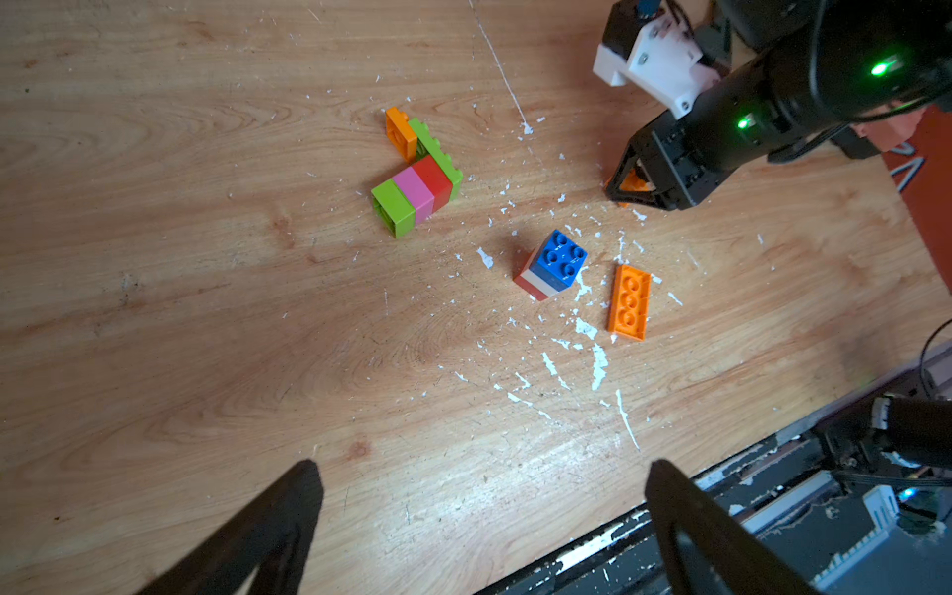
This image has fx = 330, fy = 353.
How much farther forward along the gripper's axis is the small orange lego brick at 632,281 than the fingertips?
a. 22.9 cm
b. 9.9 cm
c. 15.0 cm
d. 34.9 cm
a.
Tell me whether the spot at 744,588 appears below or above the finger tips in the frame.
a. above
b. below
b.
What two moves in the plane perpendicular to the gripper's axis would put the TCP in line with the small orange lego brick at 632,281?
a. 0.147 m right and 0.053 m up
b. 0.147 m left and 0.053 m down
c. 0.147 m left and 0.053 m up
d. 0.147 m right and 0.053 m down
d.
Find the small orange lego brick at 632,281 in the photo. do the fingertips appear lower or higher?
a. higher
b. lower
b.
